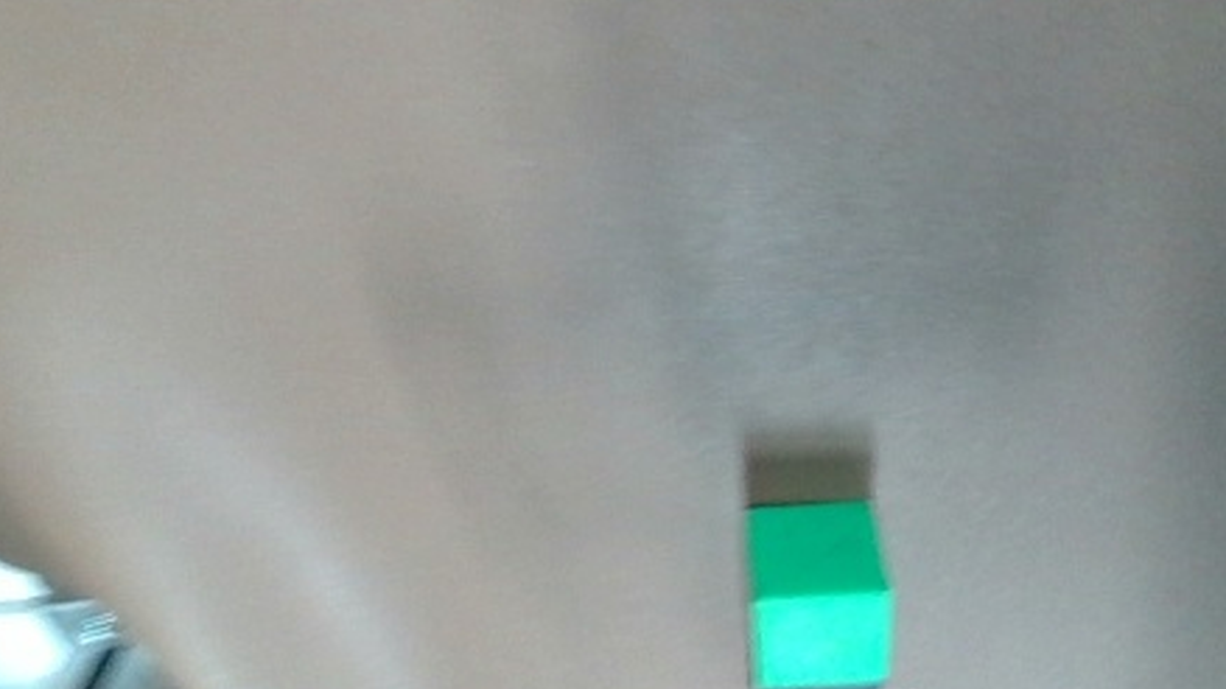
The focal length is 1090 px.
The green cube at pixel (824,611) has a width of 3.6 cm.
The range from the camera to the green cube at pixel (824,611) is 28.1 cm.
